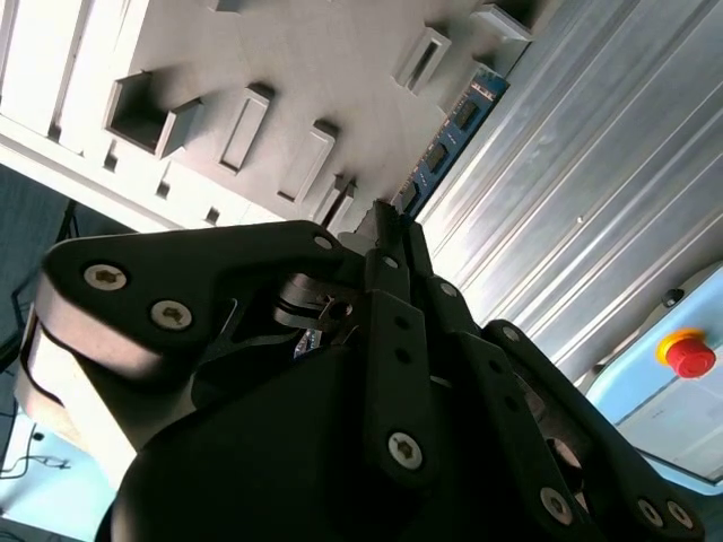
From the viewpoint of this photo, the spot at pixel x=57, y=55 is 0.28 m away.
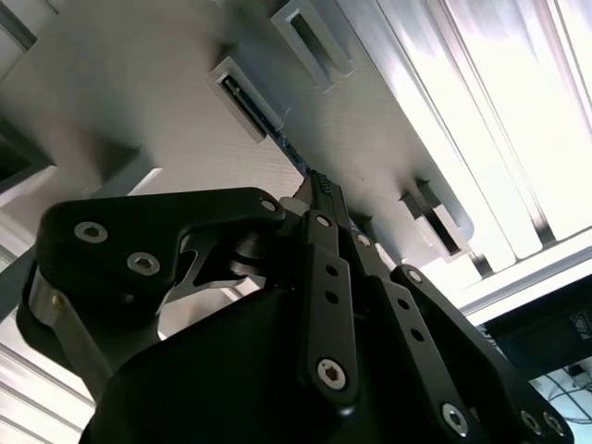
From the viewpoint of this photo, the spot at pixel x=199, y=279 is 0.11 m away.
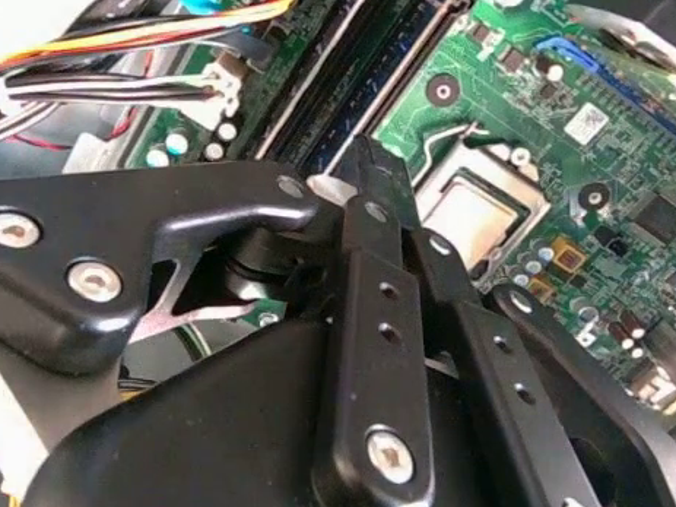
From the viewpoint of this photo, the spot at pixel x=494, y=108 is 0.21 m away.
